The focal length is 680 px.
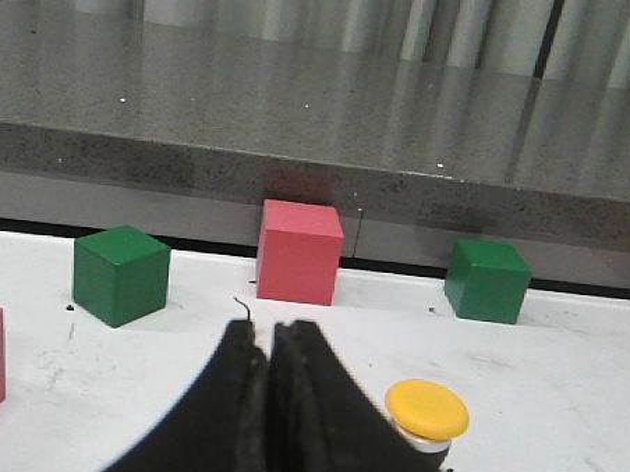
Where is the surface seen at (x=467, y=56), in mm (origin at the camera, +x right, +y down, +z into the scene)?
(259, -306, 1173)

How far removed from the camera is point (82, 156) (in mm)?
544

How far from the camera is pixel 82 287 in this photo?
1.539ft

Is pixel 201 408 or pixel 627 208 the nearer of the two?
pixel 201 408

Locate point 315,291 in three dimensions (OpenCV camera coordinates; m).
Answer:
(0.000, 0.043, 0.530)

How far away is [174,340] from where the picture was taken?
46.1 centimetres

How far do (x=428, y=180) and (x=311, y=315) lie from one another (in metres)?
0.153

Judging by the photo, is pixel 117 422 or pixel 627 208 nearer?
pixel 117 422

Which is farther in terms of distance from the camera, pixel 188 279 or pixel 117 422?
pixel 188 279

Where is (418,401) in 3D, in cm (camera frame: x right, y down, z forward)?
(4.7, 7.5, 31.8)

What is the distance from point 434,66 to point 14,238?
2.581 ft

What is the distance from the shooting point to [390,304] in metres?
0.556

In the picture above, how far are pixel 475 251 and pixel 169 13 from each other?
75.4 cm

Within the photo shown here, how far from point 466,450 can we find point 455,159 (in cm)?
29.4

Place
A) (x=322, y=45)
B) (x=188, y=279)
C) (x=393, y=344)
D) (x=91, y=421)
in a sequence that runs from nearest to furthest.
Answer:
(x=91, y=421) → (x=393, y=344) → (x=188, y=279) → (x=322, y=45)

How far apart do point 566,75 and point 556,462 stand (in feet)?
3.085

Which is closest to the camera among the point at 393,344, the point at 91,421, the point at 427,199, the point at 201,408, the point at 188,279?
the point at 201,408

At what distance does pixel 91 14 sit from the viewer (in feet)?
3.501

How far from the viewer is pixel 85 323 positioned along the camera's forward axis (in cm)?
46.0

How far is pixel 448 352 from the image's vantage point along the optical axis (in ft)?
1.659

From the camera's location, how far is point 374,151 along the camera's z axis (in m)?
0.610

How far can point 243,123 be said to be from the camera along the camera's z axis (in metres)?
0.628
